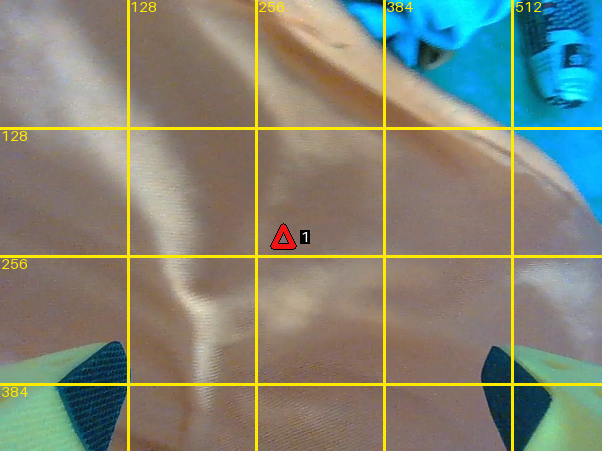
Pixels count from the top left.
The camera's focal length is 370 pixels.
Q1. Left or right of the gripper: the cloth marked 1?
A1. Left.

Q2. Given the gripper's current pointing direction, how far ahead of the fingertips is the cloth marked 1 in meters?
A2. 0.09 m.

